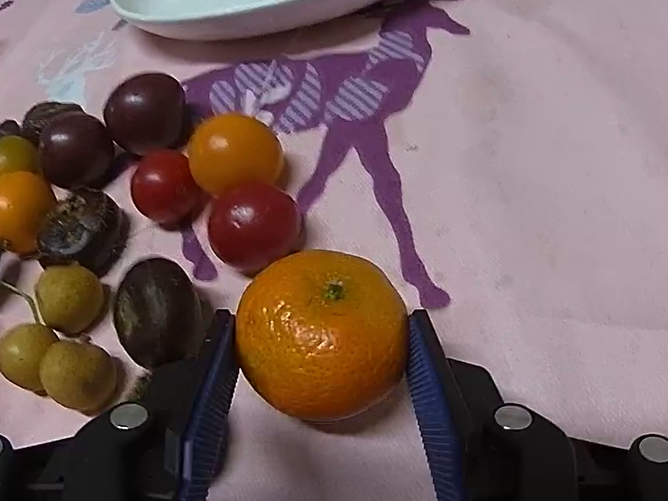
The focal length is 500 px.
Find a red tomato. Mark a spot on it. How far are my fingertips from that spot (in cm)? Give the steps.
Where the fingertips would meet: pixel (326, 335), depth ≈ 12.9 cm
Red tomato: pixel (255, 225), depth ≈ 16.1 cm
Ahead = object depth - fingertip depth = 16.1 - 12.9 = 3.2 cm
Right of the fingertips ≈ -2.3 cm
Down from the fingertips ≈ -2.8 cm
Straight-line distance = sqrt(ahead^2 + right^2 + down^2) = sqrt(3.2^2 + (-2.3)^2 + (-2.8)^2) = 4.8 cm
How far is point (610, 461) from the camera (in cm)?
6.6
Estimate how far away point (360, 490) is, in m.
0.116
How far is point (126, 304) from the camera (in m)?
0.150
